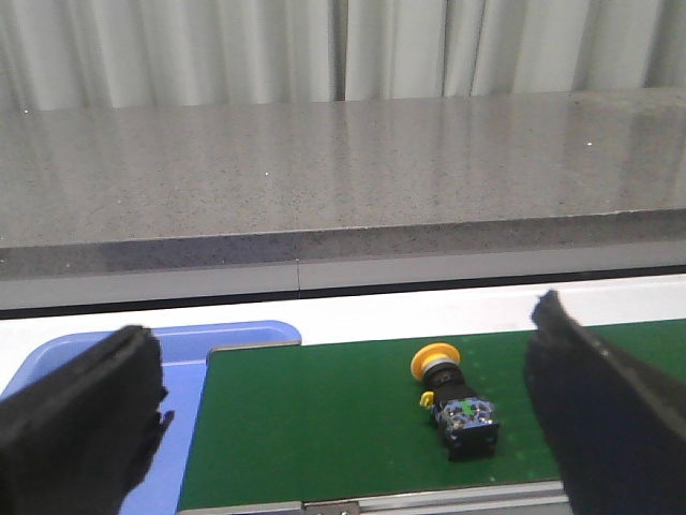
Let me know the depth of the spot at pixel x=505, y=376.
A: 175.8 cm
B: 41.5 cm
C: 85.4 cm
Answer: B
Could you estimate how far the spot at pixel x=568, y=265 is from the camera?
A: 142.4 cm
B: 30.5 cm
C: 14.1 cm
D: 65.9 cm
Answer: D
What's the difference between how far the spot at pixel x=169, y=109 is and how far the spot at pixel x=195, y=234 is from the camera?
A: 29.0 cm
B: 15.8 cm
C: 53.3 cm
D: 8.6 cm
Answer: C
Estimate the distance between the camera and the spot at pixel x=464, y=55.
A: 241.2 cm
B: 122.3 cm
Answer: B
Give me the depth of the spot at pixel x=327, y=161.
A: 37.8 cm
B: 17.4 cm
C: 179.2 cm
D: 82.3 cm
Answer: D
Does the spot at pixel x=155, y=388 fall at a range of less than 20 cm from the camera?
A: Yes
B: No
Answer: A
